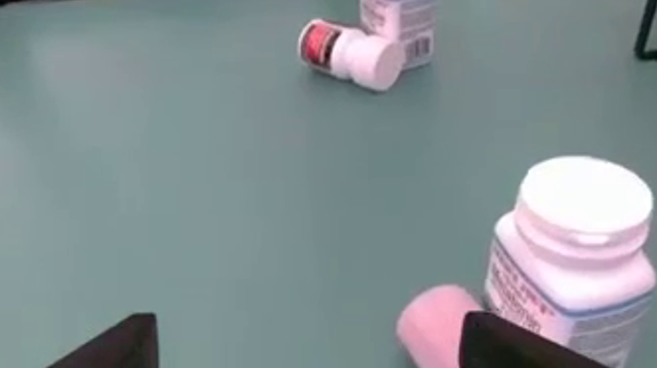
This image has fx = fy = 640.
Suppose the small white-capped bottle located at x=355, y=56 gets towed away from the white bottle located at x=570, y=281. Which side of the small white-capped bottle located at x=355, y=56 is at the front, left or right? Left.
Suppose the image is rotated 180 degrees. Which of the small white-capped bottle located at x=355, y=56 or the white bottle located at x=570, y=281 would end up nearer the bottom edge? The small white-capped bottle.
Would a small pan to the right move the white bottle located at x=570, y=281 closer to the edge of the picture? No.
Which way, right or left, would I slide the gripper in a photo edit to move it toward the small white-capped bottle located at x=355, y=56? Right.
